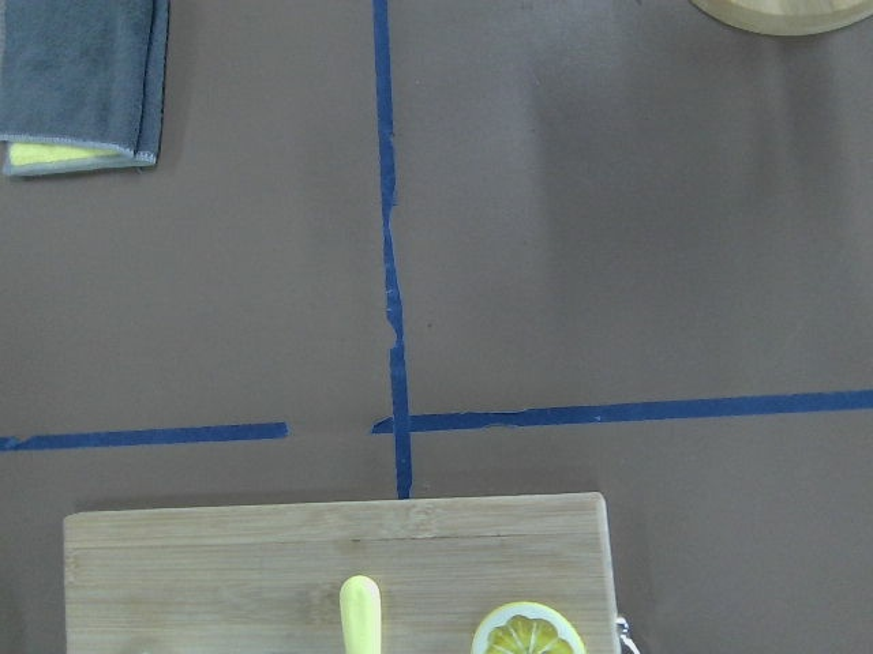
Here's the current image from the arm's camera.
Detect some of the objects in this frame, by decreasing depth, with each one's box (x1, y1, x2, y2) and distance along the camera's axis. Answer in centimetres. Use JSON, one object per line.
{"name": "yellow cloth", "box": [8, 142, 117, 166], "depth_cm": 42.9}
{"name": "blue-gray cloth", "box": [0, 0, 169, 174], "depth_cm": 41.8}
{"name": "wooden cutting board", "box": [64, 493, 618, 654], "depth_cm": 36.4}
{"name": "yellow handle utensil", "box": [340, 575, 382, 654], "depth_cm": 34.4}

